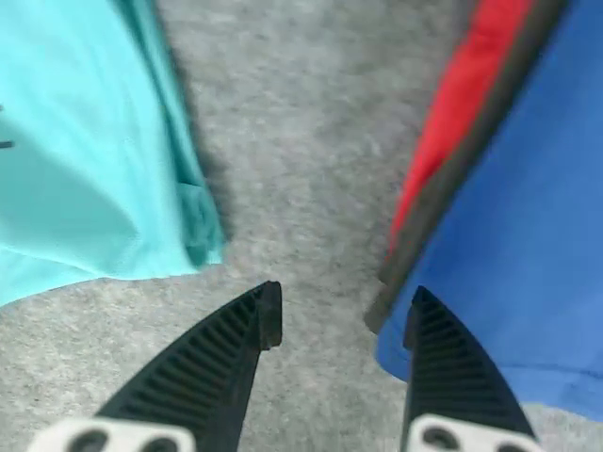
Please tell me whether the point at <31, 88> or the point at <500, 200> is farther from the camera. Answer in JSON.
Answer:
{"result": "point at <31, 88>"}
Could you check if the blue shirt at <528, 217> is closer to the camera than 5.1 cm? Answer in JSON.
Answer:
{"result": false}
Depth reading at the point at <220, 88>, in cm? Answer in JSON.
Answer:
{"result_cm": 15.7}
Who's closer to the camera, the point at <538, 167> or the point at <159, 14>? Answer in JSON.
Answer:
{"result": "point at <538, 167>"}
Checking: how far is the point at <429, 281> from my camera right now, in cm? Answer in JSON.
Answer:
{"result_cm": 13.9}
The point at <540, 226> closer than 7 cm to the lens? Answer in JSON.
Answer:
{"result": false}
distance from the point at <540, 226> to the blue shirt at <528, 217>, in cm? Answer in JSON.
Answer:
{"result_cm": 0.5}
